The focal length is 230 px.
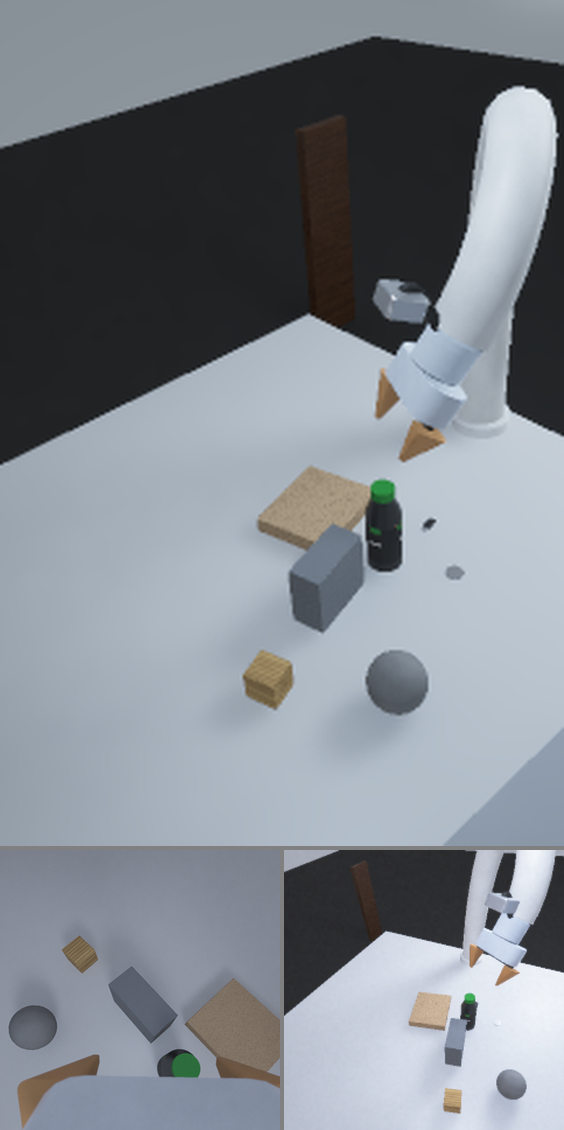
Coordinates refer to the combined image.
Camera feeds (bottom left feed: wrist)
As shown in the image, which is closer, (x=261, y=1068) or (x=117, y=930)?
(x=261, y=1068)

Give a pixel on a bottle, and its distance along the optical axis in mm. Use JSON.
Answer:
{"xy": [178, 1064], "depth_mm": 251}

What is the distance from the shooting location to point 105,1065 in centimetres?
36.6

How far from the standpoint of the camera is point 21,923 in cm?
45.1

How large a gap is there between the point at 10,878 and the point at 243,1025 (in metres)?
0.54

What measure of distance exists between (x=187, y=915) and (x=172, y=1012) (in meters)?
0.24

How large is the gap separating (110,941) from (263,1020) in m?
0.30

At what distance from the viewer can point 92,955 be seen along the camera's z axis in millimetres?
399

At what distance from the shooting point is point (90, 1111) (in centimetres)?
7.6

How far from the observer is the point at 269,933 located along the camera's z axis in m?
0.45

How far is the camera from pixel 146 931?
1.465 feet

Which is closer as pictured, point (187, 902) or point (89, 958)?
point (89, 958)

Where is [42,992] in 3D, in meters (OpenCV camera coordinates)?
(-0.169, 0.005, 0.405)

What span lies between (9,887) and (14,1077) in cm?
37.4

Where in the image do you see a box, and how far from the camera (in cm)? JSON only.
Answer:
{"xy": [142, 1004], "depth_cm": 31.2}

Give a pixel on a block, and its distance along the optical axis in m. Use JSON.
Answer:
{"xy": [80, 954], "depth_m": 0.386}

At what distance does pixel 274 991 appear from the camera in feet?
1.34

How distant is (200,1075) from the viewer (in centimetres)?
36.2

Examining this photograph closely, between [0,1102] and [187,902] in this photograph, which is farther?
[187,902]

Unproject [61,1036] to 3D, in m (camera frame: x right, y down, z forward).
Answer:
(-0.129, 0.076, 0.381)

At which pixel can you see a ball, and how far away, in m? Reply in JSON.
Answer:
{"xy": [32, 1027], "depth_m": 0.321}
